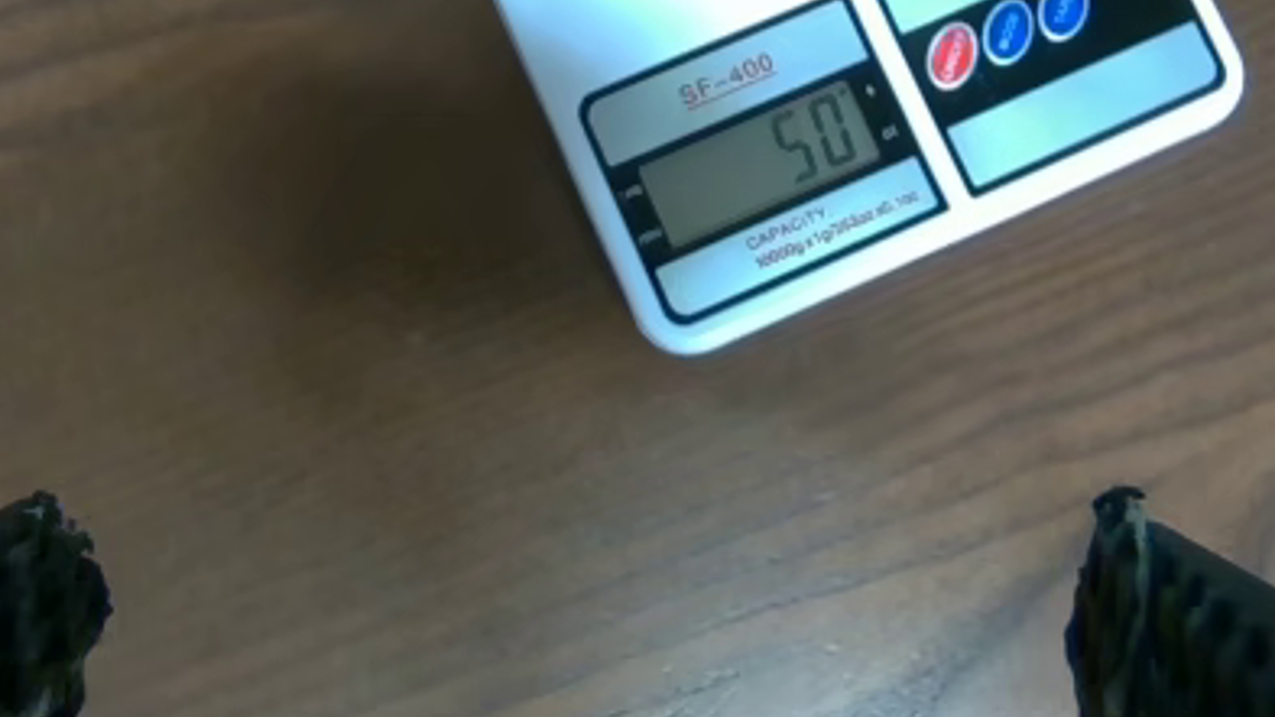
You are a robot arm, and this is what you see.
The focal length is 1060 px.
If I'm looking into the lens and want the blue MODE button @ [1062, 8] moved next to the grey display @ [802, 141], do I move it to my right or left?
right

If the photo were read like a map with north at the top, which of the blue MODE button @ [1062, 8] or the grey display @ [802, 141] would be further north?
the blue MODE button

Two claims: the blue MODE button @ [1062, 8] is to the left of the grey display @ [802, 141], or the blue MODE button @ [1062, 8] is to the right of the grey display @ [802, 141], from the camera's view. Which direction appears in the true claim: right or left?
right

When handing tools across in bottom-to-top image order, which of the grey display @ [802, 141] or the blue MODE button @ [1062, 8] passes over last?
the blue MODE button

